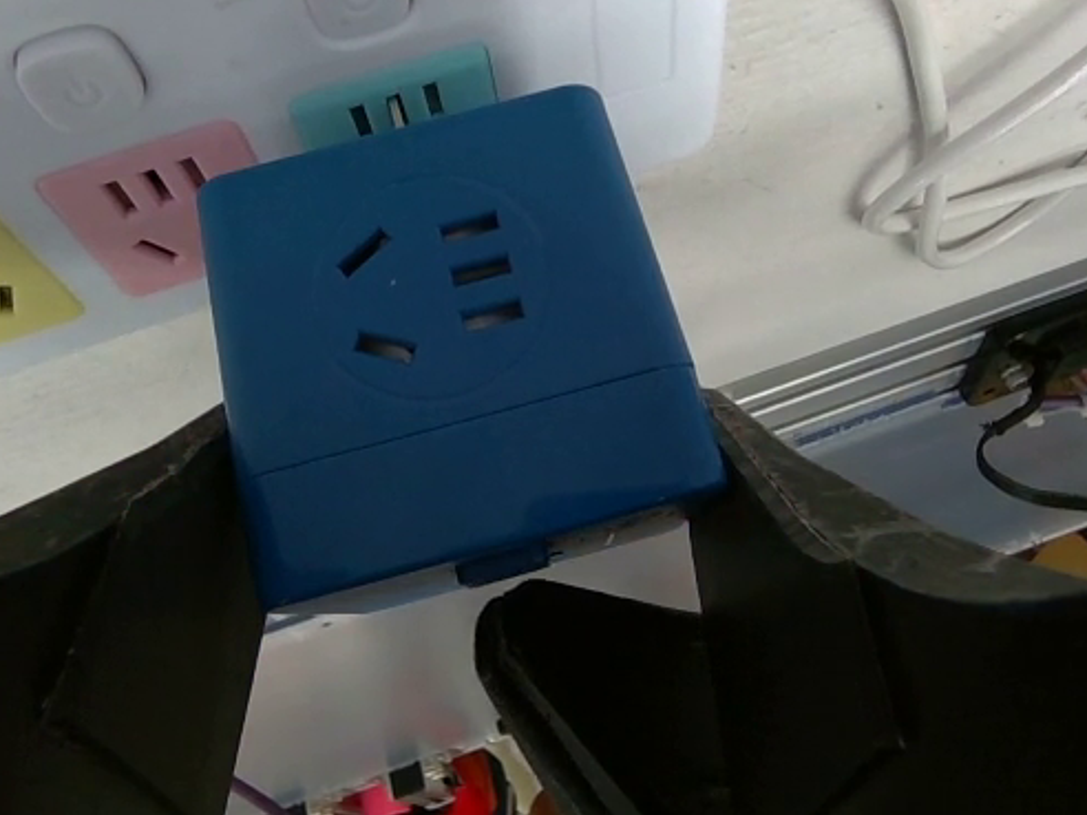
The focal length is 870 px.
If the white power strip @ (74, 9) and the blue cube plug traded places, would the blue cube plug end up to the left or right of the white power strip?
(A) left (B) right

(A)

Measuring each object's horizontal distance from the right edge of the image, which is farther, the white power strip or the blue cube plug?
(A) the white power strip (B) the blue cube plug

(A)

